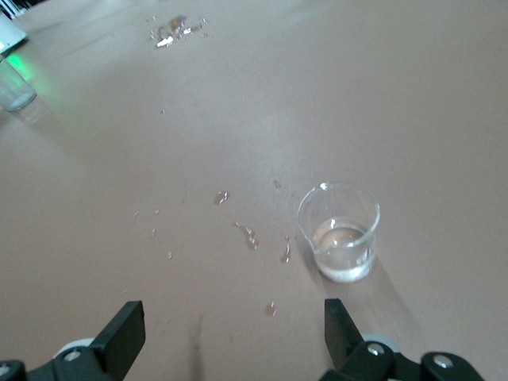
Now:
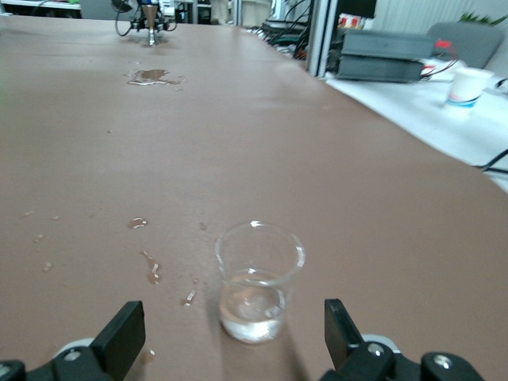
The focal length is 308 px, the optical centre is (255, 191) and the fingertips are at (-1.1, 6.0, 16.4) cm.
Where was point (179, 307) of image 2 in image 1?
[281, 264]
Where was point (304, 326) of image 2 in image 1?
[394, 258]
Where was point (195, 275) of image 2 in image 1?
[285, 232]
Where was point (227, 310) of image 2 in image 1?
[322, 263]
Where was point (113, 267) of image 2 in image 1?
[217, 243]
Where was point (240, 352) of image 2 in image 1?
[343, 292]
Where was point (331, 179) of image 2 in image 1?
[390, 90]
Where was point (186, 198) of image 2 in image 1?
[253, 159]
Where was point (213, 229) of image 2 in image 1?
[287, 184]
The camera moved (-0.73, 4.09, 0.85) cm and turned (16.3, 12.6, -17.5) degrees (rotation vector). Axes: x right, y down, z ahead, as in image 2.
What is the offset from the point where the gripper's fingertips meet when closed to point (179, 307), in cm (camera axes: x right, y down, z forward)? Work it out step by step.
In image 1: (281, 264)
Lens distortion: small
Without the rotation = (281, 264) rotated by (-16.3, -12.6, 17.5) degrees = (171, 361)
Disparity in y = 361 - 307 = 54 px
Pixels from centre = 361 - 191 = 170 px
Depth = (focal length * move down - pixels from centre * move ahead) / disparity = (308 * 4.09 - 170 * 0.85) / 54 = (1259.72 - 144.5) / 54 = 1115.22 / 54 = 20.7 cm
Right of the camera = (x - centre x) * depth / focal length = (179 - 255) * 20.7 / 308 = -5.1 cm
Down from the camera = (y - centre y) * depth / focal length = (307 - 191) * 20.7 / 308 = 7.8 cm
Offset = (right, down, depth) - fingertips = (-5.1, 7.8, 20.7) - (-1.1, 6.0, 16.4) = (-4.0, 1.8, 4.3) cm
Between the fingers? no
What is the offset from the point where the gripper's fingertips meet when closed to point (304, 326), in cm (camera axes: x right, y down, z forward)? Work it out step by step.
In image 1: (394, 258)
Lens distortion: small
Without the rotation = (394, 258) rotated by (-16.3, -12.6, 17.5) degrees = (290, 382)
Disparity in y = 382 - 326 = 56 px
Pixels from centre = 382 - 191 = 191 px
Depth = (focal length * move down - pixels from centre * move ahead) / disparity = (308 * 4.09 - 191 * 0.85) / 56 = (1259.72 - 162.35) / 56 = 1097.37 / 56 = 19.6 cm
Right of the camera = (x - centre x) * depth / focal length = (304 - 255) * 19.6 / 308 = 3.1 cm
Down from the camera = (y - centre y) * depth / focal length = (326 - 191) * 19.6 / 308 = 8.6 cm
Offset = (right, down, depth) - fingertips = (3.1, 8.6, 19.6) - (-1.1, 6.0, 16.4) = (4.2, 2.6, 3.2) cm
Between the fingers? no
